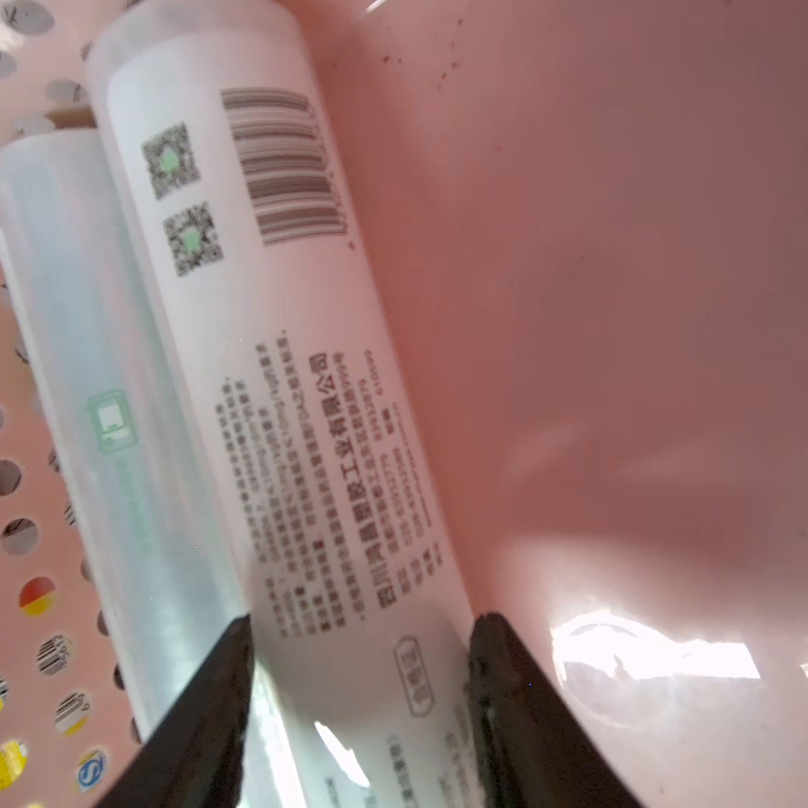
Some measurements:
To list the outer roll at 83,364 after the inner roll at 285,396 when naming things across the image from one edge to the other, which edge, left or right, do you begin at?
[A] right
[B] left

A

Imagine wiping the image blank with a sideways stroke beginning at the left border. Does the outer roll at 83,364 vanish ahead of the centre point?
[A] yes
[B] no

A

